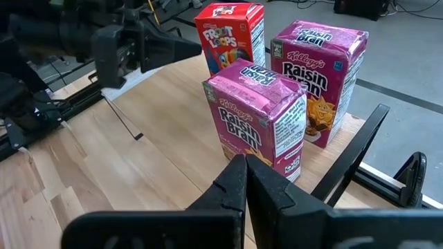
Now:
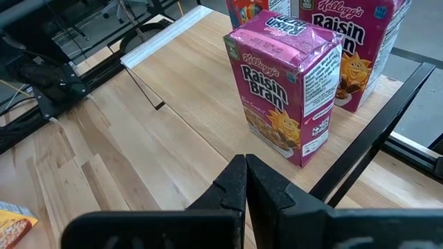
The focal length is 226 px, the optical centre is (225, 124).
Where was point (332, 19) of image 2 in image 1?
[299, 67]
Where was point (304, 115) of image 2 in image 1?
[276, 156]
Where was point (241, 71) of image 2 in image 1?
[219, 112]
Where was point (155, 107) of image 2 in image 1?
[134, 137]
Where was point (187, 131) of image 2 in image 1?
[166, 162]
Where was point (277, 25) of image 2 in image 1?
[251, 75]
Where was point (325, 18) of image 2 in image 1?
[294, 66]
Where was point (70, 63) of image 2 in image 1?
[46, 90]
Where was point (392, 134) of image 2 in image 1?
[361, 165]
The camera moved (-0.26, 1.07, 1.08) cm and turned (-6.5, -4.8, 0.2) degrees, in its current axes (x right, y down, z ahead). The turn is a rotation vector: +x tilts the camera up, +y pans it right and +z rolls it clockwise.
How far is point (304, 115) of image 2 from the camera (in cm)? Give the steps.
Same point in image 1: (276, 156)
Lens distortion: small
Corrected for the turn = (276, 156) rotated by (6.5, 4.8, -0.2) degrees = (296, 130)
Parallax in y = 130 − 115 = 15 px
Pixels from centre = 130 − 124 = 6 px
Depth = (focal length × move down − pixels from centre × move ahead) ÷ parallax = (226 × 1.07 − 6 × 1.08) ÷ 15 = (241.82 − 6.48) ÷ 15 = 235.34 ÷ 15 = 15.7 cm
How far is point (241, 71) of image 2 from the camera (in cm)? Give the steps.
Same point in image 1: (219, 112)
Lens distortion: small
Corrected for the turn = (219, 112) rotated by (6.5, 4.8, -0.2) degrees = (238, 86)
Parallax in y = 86 − 71 = 15 px
Pixels from centre = 86 − 124 = -38 px
Depth = (focal length × move down − pixels from centre × move ahead) ÷ parallax = (226 × 1.07 − (-38) × 1.08) ÷ 15 = (241.82 − (-41.04)) ÷ 15 = 282.86 ÷ 15 = 18.9 cm
